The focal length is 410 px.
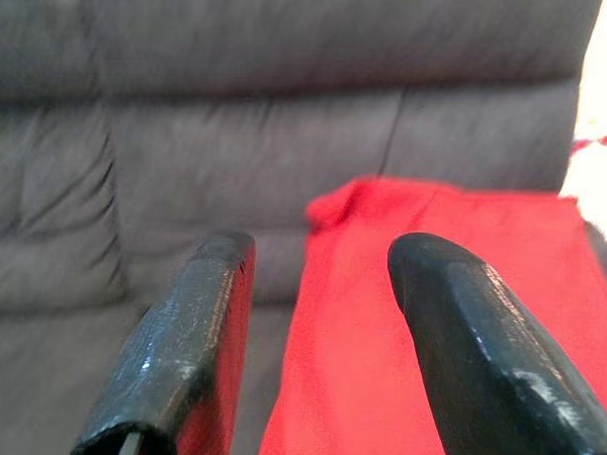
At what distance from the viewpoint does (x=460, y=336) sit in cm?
6.5

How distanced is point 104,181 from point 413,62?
466mm

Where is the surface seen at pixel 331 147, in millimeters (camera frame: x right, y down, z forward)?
(39, -112, 567)

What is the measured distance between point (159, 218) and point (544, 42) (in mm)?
581

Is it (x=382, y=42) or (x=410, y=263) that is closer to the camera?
(x=410, y=263)

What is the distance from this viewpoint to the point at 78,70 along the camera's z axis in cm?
54.4

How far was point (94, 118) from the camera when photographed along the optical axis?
581mm

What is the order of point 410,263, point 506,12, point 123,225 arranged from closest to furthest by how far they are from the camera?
1. point 410,263
2. point 506,12
3. point 123,225

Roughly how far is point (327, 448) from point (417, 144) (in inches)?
15.73

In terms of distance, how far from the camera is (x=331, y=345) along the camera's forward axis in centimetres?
42.6

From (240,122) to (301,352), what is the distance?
1.037 ft

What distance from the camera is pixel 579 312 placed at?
1.396ft

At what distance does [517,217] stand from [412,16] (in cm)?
28.1

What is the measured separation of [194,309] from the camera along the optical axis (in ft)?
0.21

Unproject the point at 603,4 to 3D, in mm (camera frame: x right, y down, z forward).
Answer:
(400, -298, 542)

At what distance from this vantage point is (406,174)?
0.57 m

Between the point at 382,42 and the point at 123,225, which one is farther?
the point at 123,225

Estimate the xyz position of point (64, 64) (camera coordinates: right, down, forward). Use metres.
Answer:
(-0.319, -0.218, 0.536)

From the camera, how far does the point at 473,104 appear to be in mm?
562

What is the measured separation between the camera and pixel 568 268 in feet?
1.52

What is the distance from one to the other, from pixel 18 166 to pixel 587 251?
2.523ft

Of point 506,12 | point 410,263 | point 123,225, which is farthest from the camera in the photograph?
point 123,225

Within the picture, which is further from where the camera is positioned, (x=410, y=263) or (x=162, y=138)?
(x=162, y=138)
